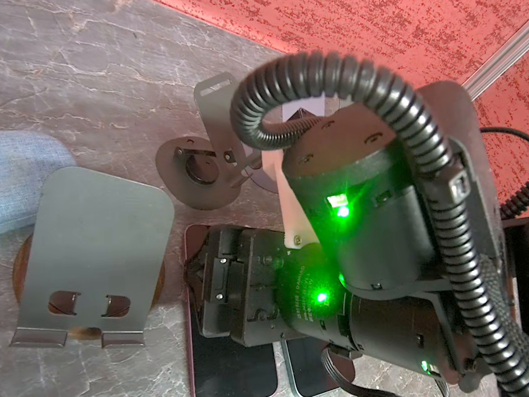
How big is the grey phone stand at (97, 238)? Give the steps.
Physical size ≈ 9.3 cm
Endpoints: (79, 330), (111, 175)
Size in the image = sqrt((111 - 79)^2 + (330 - 175)^2) = 158 px
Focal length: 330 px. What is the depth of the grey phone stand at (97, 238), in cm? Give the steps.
Depth = focal length * physical size / size in the image = 330 * 9.3 / 158 = 19.4 cm
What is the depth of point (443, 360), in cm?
13.9
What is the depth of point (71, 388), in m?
0.213
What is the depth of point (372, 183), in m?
0.104
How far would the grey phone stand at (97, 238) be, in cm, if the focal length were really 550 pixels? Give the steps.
Depth = focal length * physical size / size in the image = 550 * 9.3 / 158 = 32.4 cm
